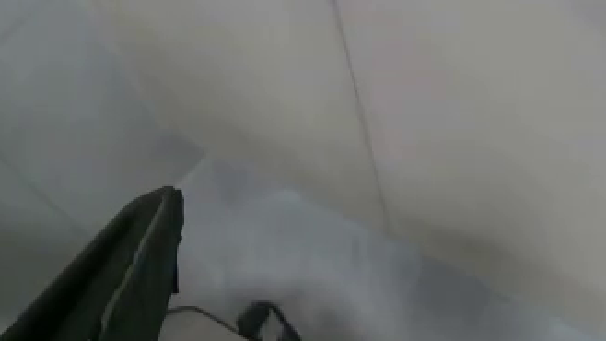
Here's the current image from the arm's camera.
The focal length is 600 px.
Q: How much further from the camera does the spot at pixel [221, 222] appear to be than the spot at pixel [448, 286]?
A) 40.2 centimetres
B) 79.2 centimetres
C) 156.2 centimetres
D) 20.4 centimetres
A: D) 20.4 centimetres
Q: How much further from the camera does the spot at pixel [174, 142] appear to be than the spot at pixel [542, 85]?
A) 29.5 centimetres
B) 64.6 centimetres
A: B) 64.6 centimetres
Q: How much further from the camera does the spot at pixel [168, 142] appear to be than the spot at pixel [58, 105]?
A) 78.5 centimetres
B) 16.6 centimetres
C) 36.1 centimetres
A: B) 16.6 centimetres
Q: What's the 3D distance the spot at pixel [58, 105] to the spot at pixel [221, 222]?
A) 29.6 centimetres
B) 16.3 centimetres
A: A) 29.6 centimetres
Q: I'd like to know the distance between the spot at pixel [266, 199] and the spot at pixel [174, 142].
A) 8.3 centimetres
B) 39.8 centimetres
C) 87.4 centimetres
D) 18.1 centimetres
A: D) 18.1 centimetres
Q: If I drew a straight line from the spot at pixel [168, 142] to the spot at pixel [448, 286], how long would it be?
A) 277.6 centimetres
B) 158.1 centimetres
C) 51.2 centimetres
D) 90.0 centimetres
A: C) 51.2 centimetres
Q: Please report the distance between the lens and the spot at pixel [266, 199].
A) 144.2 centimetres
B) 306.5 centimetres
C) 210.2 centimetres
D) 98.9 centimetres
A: D) 98.9 centimetres
